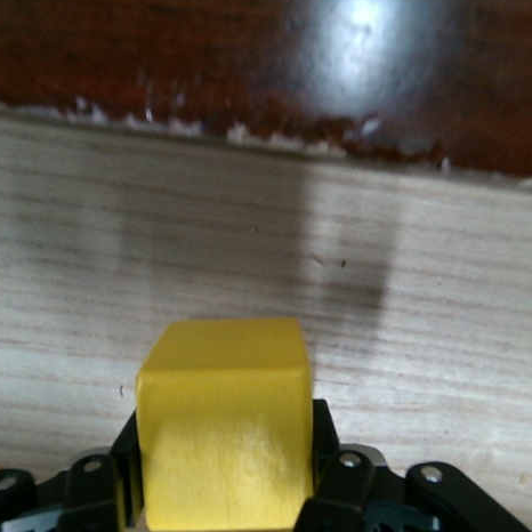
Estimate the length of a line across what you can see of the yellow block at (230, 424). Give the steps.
Real size ~ 4.8 cm
Edge pixels: (138, 426), (310, 423)
Size in pixels = sqrt((310 - 138)**2 + (426 - 423)**2) = 172 px
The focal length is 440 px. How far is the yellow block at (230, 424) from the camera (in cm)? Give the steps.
Depth = focal length * real size / size in pixels = 440 * 4.8 / 172 = 12.3 cm
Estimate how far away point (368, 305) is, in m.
0.170
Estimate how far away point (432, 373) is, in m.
0.173
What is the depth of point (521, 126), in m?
0.078
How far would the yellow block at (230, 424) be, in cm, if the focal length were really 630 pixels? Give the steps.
Depth = focal length * real size / size in pixels = 630 * 4.8 / 172 = 17.6 cm
